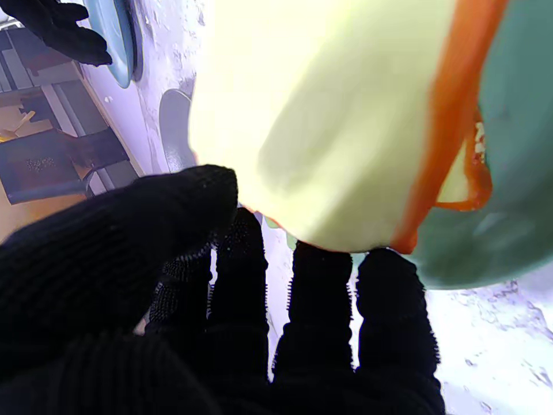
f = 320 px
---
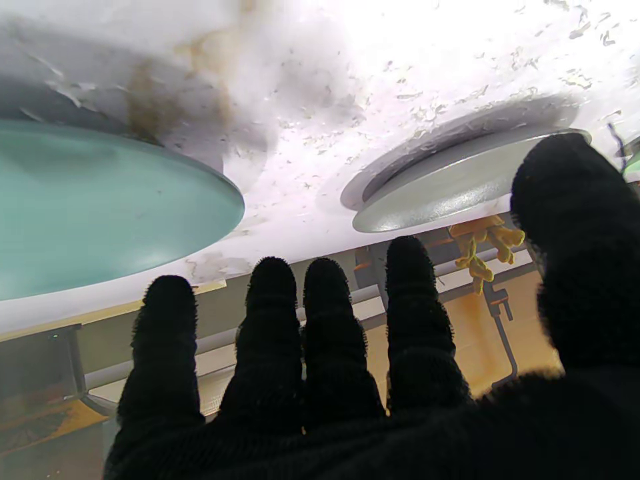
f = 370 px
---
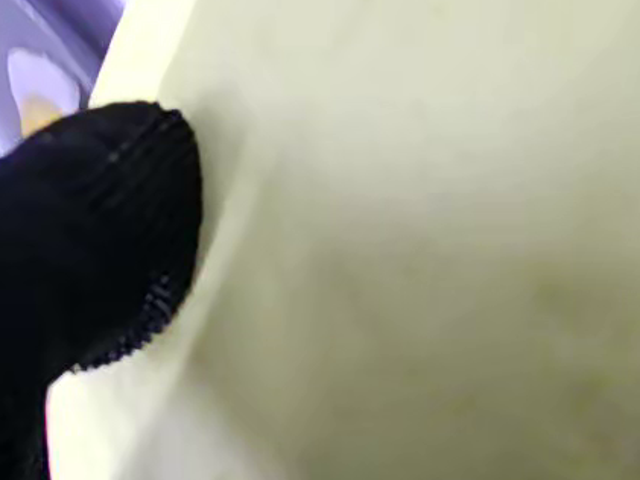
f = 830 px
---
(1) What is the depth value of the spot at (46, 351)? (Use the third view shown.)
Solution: 71 mm.
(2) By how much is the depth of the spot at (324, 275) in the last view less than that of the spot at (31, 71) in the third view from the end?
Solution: 750 mm.
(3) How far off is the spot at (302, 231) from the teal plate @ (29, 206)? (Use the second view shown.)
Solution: 207 mm.
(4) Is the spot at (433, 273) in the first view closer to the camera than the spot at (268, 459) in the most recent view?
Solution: No.
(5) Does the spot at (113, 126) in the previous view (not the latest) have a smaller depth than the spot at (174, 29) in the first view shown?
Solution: Yes.
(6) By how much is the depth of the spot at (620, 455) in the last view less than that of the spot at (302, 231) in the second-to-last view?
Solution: 250 mm.
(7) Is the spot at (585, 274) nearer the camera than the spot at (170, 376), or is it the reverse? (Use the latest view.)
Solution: The spot at (585, 274).
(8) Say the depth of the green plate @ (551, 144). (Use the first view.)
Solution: 106 mm.
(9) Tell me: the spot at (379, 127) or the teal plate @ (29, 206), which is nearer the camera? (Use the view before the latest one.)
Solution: The teal plate @ (29, 206).
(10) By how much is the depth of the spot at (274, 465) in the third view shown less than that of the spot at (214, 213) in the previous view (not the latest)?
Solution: 87 mm.
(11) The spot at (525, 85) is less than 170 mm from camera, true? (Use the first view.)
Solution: Yes.
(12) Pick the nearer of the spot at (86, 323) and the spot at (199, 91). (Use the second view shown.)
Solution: The spot at (199, 91).
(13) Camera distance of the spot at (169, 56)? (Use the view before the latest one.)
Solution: 103 mm.
